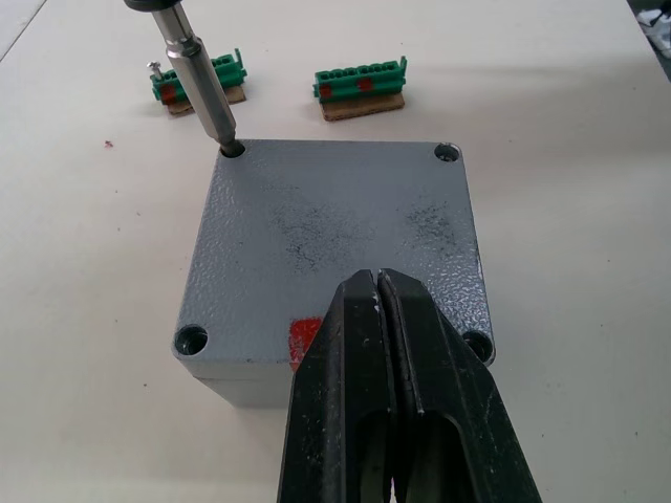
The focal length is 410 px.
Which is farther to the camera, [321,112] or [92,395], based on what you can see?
[321,112]

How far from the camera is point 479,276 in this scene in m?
0.10

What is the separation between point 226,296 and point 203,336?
0.42 inches

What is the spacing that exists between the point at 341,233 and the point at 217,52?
0.17 metres

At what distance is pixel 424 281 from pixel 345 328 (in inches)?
1.55

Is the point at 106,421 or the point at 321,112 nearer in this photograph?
the point at 106,421

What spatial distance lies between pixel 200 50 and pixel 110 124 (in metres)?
0.13

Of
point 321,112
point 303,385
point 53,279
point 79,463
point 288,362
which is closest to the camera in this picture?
point 303,385

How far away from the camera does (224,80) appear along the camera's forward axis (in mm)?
200

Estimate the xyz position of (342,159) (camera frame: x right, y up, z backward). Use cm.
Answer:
(0.2, 2.7, -12.4)

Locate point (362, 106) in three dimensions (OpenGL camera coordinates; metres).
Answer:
(0.013, 0.068, -0.197)

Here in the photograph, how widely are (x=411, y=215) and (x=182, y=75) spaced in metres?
0.07

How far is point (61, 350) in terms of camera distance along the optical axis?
13.5cm

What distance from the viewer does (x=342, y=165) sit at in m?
0.12

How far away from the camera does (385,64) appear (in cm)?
19.5

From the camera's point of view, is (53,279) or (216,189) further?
(53,279)

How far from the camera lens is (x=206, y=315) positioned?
0.10m

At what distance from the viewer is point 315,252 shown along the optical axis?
0.11m

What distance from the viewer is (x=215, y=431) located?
0.12 m

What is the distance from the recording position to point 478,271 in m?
0.10

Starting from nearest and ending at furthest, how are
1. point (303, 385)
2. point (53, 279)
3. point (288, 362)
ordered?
point (303, 385) → point (288, 362) → point (53, 279)

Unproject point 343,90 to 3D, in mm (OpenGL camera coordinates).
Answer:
(4, 74, -193)

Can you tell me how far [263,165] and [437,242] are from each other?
0.179ft
